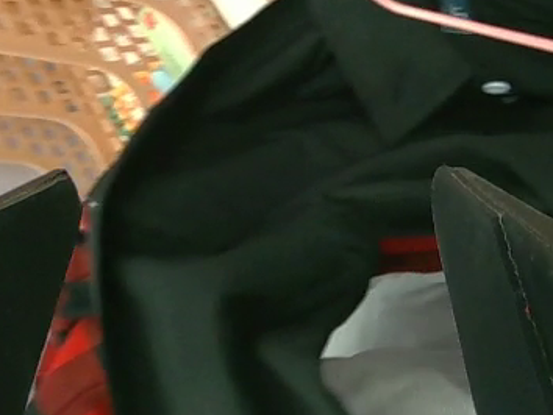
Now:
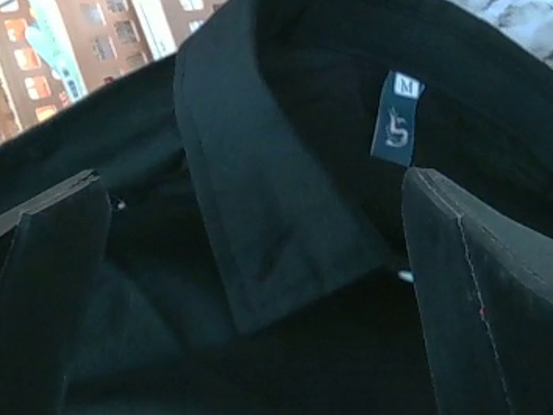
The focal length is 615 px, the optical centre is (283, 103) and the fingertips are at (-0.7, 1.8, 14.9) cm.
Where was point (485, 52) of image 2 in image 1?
out of view
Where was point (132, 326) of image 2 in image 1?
[313, 158]
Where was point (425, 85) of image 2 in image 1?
out of view
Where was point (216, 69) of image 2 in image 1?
out of view
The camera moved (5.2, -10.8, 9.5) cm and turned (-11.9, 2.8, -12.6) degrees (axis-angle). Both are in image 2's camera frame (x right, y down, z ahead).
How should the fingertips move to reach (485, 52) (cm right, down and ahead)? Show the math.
In image 1: out of view, so can't triangulate
Depth by eye: about 22.8 cm
Right of the camera = (x - centre x) * depth / focal length = (485 - 283) * 22.8 / 615 = 7.5 cm
Down from the camera = (y - centre y) * depth / focal length = (52 - 103) * 22.8 / 615 = -1.9 cm
Offset = (right, down, depth) - fingertips = (7.5, -1.9, 22.8) - (-0.7, 1.8, 14.9) = (8.2, -3.7, 7.9) cm
Would the fingertips close on that exact spot? no
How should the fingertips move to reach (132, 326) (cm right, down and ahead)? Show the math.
In image 1: (313, 158)
Lens distortion: small
Without the rotation = (313, 158) rotated by (11.9, -2.8, 12.6) degrees = (284, 33)
Shift in y = 33 - 326 = -293 px
Pixels from centre = 33 - 103 = -70 px
Depth = (focal length * move down - pixels from centre * move ahead) / shift = (615 * (-10.8) - (-70) * 9.5) / (-293) = (-6642 - (-665)) / (-293) = -5977 / (-293) = 20.4 cm
Right of the camera = (x - centre x) * depth / focal length = (132 - 283) * 20.4 / 615 = -5.0 cm
Down from the camera = (y - centre y) * depth / focal length = (326 - 103) * 20.4 / 615 = 7.4 cm
Offset = (right, down, depth) - fingertips = (-5.0, 7.4, 20.4) - (-0.7, 1.8, 14.9) = (-4.3, 5.6, 5.5) cm
Would the fingertips close on that exact spot? no
